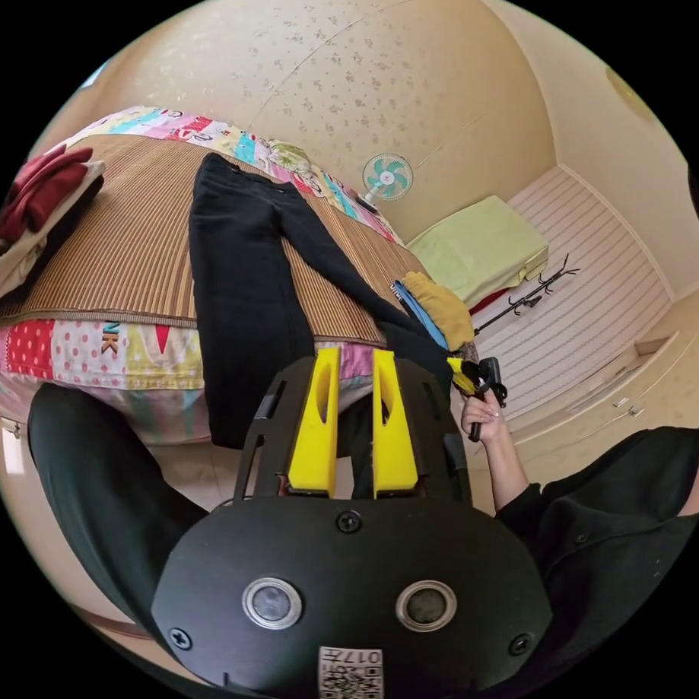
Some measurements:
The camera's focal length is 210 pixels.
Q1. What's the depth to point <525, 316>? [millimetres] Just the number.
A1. 1783

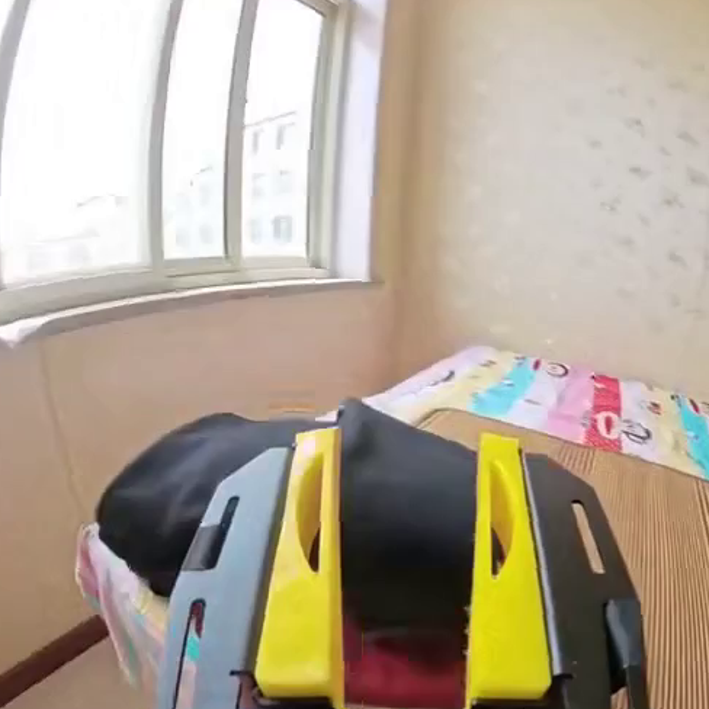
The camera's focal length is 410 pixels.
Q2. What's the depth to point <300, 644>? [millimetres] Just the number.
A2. 59

